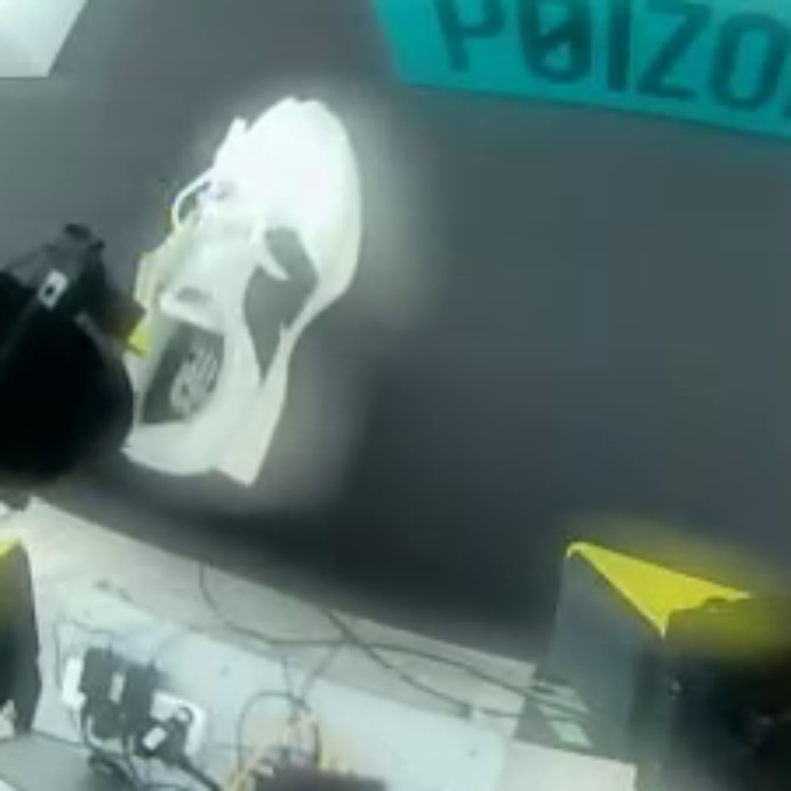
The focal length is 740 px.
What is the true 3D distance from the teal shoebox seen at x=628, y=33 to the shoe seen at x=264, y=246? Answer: approx. 28.2 cm
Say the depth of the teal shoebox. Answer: approx. 43.3 cm
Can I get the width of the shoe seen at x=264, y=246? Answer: approx. 11.8 cm
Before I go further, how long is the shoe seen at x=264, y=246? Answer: approx. 27.8 cm
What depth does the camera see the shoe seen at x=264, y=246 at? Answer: approx. 48.5 cm
